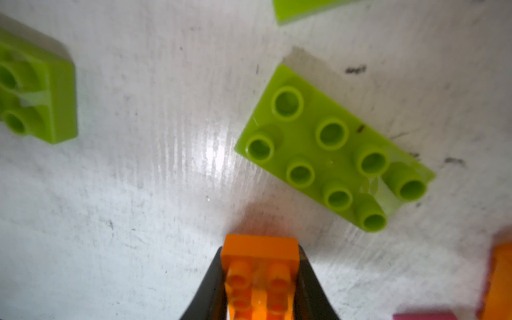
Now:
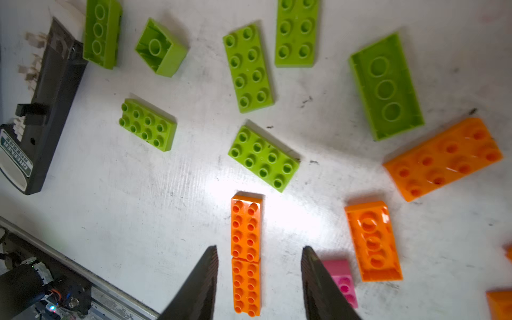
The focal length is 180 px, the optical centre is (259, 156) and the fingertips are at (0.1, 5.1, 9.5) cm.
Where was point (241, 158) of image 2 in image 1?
[279, 162]
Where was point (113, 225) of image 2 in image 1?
[13, 269]
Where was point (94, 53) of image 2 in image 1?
out of view
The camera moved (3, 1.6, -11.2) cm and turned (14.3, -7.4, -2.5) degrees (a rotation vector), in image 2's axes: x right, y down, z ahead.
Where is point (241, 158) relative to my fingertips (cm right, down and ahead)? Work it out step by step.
Match in image 1: (279, 162)
Lens distortion: small
With the camera's turn undone = (279, 162) rotated by (-14.3, 7.4, 2.5) degrees = (303, 211)
Disparity in x = 303 - 241 = 62 px
Pixels from centre = 303 - 259 = 44 px
Depth = (focal length * move right - pixels from centre * move ahead) / disparity = (180 * 3 - 44 * (-11.2)) / 62 = (540 - (-492.8)) / 62 = 1032.8 / 62 = 16.7 cm
Right of the camera = (x - centre x) * depth / focal length = (241 - 259) * 16.7 / 180 = -1.7 cm
Down from the camera = (y - centre y) * depth / focal length = (158 - 156) * 16.7 / 180 = 0.2 cm
Offset = (right, down, depth) - fingertips = (-1.7, 0.2, 16.7) - (0.1, 5.1, 9.5) = (-1.8, -4.9, 7.2) cm
Between the fingers? no
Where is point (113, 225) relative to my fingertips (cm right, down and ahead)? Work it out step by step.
Match in image 1: (13, 269)
Lens distortion: small
With the camera's turn undone = (13, 269) rotated by (-14.3, 7.4, 2.5) degrees = (28, 305)
Disparity in x = 28 - 113 = -85 px
Pixels from centre = 28 - 259 = -231 px
Depth = (focal length * move right - pixels from centre * move ahead) / disparity = (180 * 3 - (-231) * (-11.2)) / (-85) = (540 - 2587.2) / (-85) = -2047.2 / (-85) = 24.1 cm
Right of the camera ≈ -19.7 cm
Down from the camera ≈ 8.6 cm
Offset = (right, down, depth) - fingertips = (-19.7, 8.6, 24.1) - (0.1, 5.1, 9.5) = (-19.8, 3.5, 14.6) cm
Between the fingers? no
